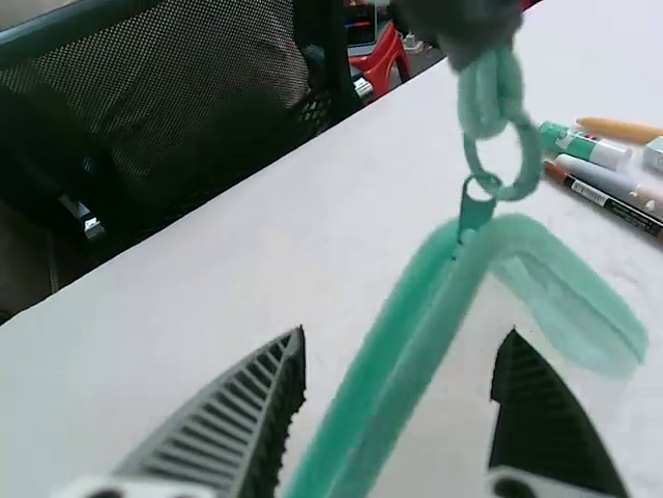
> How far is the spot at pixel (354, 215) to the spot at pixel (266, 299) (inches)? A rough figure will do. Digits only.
4
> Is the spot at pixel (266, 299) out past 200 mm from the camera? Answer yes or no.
Yes.
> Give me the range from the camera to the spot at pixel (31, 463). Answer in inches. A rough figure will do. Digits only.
14
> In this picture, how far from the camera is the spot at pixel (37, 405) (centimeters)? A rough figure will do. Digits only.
38
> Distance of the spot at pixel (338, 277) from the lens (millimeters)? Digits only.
348
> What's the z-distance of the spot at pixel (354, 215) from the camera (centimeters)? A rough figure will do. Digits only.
38
